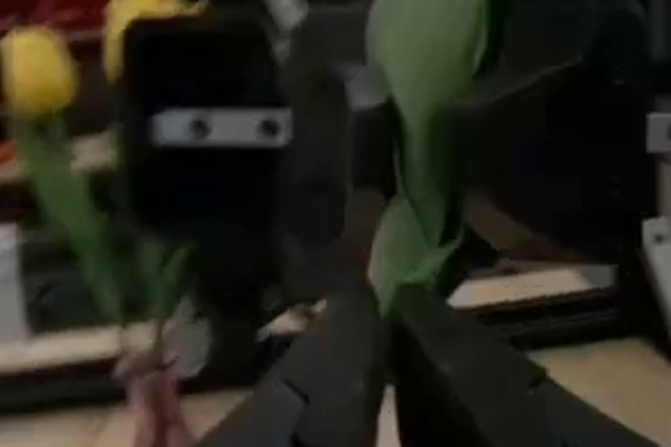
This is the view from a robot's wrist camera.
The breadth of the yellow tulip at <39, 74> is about 3.9 centimeters.
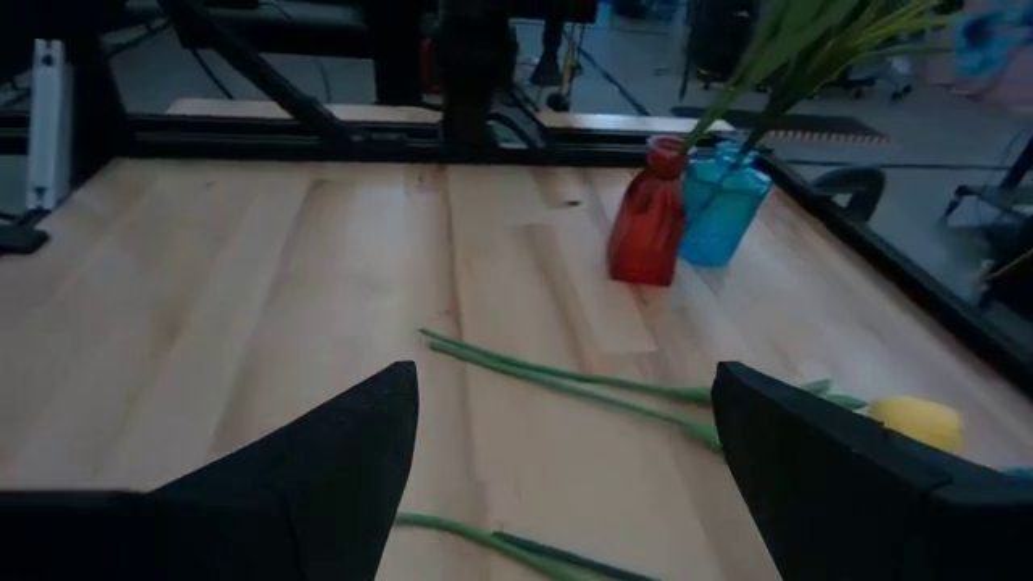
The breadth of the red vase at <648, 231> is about 4.9 centimeters.
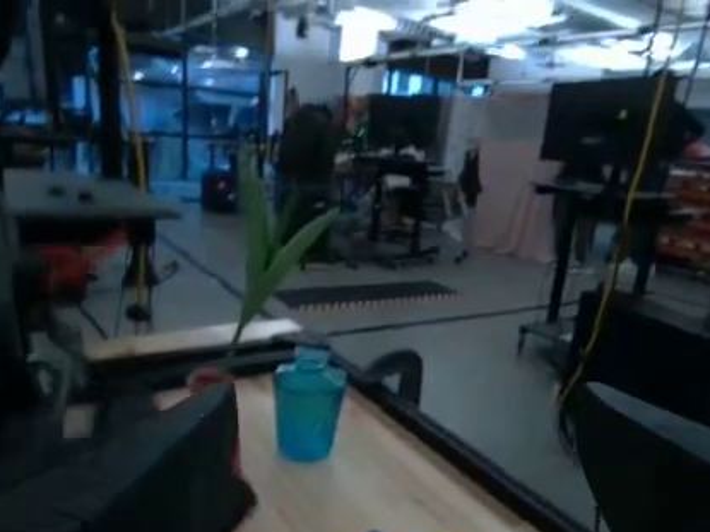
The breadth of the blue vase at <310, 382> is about 6.0 centimeters.
